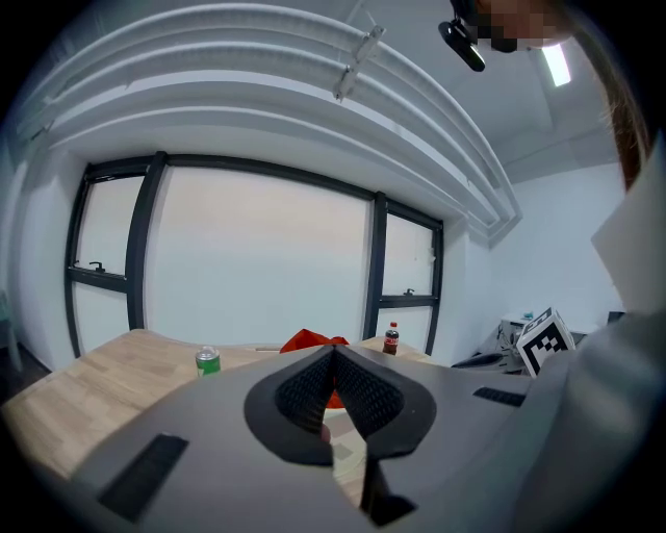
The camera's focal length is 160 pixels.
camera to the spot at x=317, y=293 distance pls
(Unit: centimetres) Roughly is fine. Depth: 110 cm.
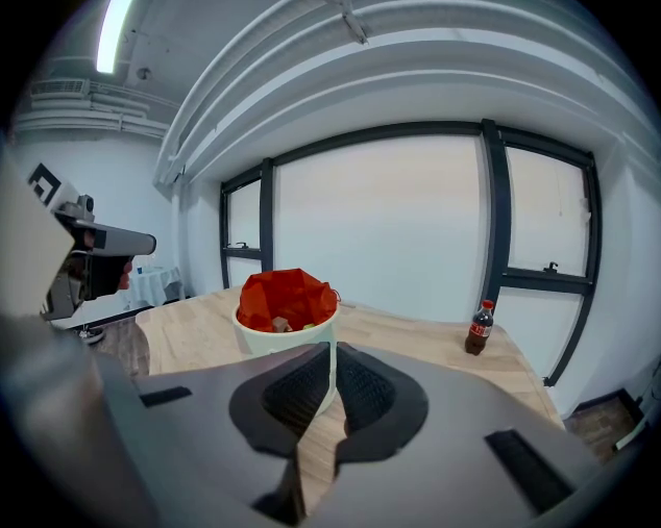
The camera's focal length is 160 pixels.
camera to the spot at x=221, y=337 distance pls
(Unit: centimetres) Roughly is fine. Depth: 42 cm.
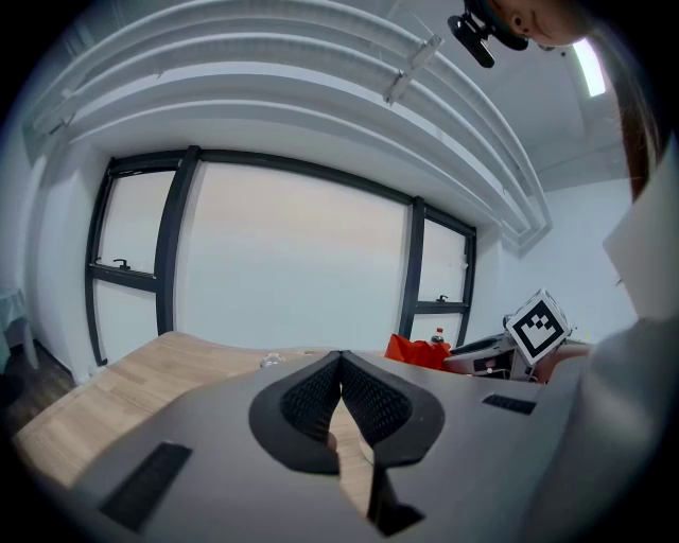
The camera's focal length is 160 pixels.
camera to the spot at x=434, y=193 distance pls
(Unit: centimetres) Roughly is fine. Depth: 104 cm.
